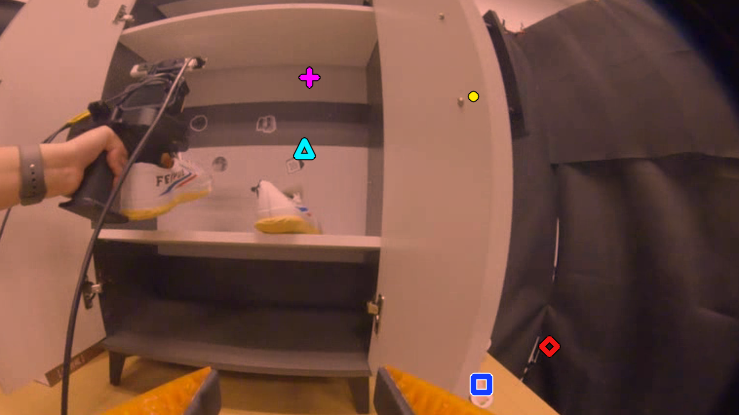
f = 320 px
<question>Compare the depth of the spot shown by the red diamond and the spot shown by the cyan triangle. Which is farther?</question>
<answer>the spot shown by the red diamond</answer>
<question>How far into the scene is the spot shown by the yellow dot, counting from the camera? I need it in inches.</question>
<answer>approx. 7.2 inches</answer>
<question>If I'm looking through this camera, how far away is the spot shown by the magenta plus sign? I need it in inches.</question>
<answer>approx. 26.8 inches</answer>
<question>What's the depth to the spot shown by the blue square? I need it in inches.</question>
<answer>approx. 21.7 inches</answer>
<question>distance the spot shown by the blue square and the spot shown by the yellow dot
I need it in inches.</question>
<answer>approx. 25.6 inches</answer>
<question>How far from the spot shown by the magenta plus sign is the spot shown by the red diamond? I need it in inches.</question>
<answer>approx. 49.2 inches</answer>
